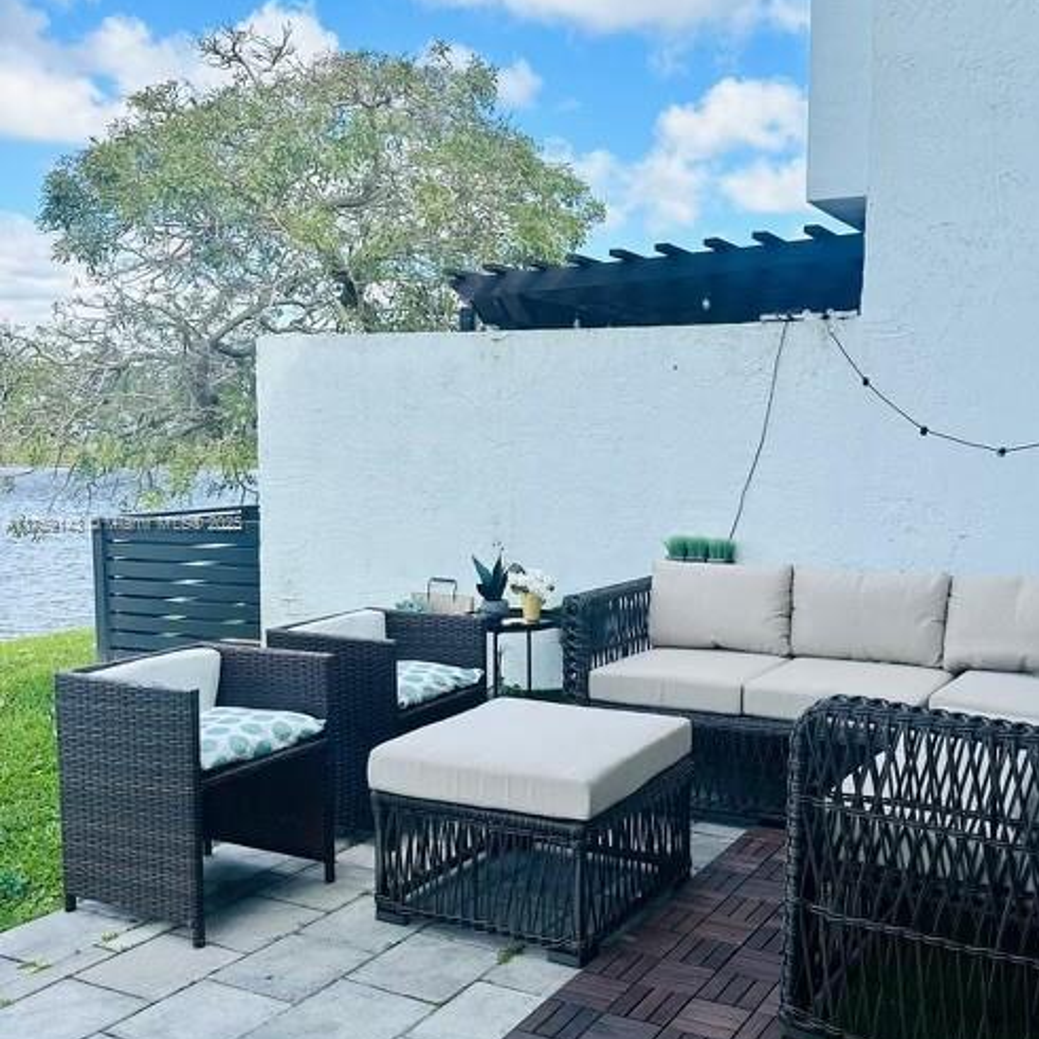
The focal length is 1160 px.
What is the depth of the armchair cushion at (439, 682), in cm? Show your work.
Edge pixels: (396, 680), (482, 680)
Real size ≈ 38.0 cm
Size in the image = 482 − 396 = 86 px
Distance = focal length × real size ÷ size in the image = 1160 × 38.0 ÷ 86 = 512.6 cm
